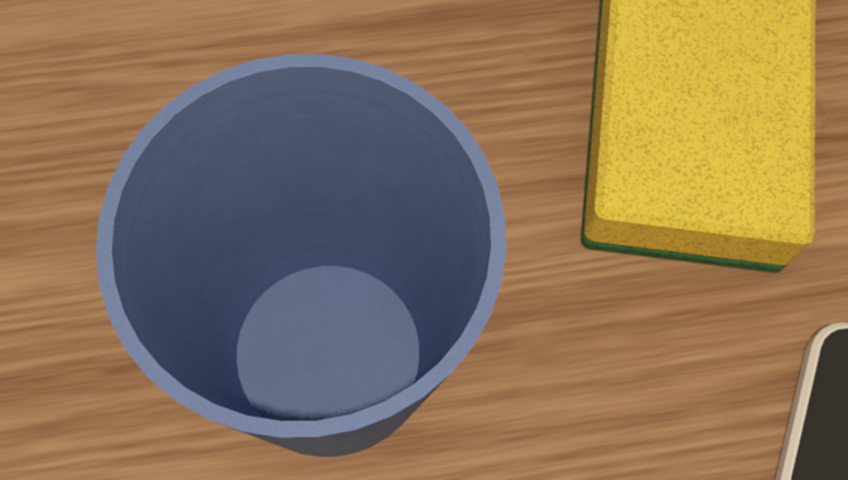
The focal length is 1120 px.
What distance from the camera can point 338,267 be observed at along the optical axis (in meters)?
0.32

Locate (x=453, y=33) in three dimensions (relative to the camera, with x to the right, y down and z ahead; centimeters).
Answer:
(0.9, -6.4, 34.7)

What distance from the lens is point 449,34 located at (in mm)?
347

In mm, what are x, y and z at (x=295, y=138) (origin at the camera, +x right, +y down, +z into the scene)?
(-29, -23, 256)

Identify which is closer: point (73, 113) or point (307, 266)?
point (307, 266)

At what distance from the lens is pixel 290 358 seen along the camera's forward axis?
30.6cm

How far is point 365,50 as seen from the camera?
0.34 metres

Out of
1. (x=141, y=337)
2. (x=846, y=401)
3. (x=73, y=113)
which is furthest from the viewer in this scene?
(x=73, y=113)

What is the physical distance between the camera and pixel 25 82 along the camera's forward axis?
337 mm

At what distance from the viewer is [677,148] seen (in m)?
0.30

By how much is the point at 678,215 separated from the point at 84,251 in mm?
167

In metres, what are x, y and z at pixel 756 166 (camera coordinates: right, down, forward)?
(0.091, -0.020, 0.304)

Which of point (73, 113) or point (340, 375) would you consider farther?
point (73, 113)

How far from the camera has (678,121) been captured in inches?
12.13

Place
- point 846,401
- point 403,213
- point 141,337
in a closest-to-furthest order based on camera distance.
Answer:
point 141,337 → point 403,213 → point 846,401

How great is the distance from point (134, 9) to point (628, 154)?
6.28 inches

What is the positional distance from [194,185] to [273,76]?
0.110 ft

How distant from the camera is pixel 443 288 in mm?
270

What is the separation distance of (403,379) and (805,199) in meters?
0.12

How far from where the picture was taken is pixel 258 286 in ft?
1.01

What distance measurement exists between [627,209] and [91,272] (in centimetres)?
15.1

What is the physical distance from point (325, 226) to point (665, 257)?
9.9cm

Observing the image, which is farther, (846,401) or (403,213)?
(846,401)
